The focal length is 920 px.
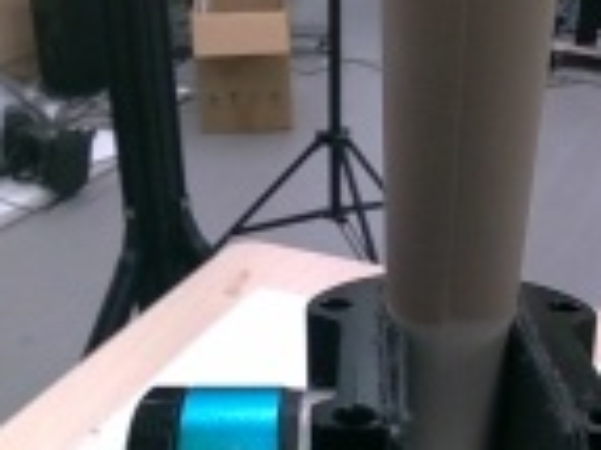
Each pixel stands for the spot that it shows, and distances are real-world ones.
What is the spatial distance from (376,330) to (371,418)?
0.059 ft

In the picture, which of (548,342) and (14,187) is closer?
(548,342)

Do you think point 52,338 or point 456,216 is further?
point 52,338

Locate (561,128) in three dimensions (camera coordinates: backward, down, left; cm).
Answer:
(-296.8, -31.1, -85.1)

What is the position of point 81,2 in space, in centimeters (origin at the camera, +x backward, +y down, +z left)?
(-314.7, -72.8, 71.5)

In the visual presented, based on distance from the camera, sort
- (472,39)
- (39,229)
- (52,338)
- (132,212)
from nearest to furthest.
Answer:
(472,39), (132,212), (52,338), (39,229)

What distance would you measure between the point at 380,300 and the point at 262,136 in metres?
2.799

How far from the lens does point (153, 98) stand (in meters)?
1.421

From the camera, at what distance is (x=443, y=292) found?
0.296 ft

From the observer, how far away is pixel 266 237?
2.075 metres

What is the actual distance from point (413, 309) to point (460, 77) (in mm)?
26

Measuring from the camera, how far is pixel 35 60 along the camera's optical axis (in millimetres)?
3391

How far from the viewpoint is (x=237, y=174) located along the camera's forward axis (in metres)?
2.623

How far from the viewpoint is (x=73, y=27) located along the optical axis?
10.370ft

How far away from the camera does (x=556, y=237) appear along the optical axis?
7.323 feet

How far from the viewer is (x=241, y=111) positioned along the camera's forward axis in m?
2.917

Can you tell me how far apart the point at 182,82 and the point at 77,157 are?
0.968 metres

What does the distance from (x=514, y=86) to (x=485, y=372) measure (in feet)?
0.104

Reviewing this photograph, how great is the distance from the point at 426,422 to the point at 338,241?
192.8 centimetres

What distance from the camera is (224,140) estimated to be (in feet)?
9.411

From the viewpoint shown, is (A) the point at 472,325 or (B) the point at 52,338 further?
(B) the point at 52,338

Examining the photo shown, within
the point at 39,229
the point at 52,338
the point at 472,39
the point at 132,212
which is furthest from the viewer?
the point at 39,229

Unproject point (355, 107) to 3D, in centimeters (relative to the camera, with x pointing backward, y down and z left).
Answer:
(-319.2, -39.9, -19.3)
